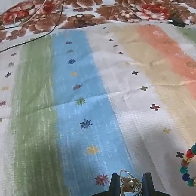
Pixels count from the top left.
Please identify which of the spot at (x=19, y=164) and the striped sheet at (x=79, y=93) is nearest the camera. The spot at (x=19, y=164).
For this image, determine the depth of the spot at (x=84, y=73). Approximately 0.473 metres.
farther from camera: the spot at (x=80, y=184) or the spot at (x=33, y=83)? The spot at (x=33, y=83).
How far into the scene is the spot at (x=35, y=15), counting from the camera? Approximately 0.811 metres.
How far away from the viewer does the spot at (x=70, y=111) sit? Approximately 0.378 metres.
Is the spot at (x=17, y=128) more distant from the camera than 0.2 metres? Yes.
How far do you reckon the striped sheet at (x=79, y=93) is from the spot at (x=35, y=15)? Approximately 0.627 metres.
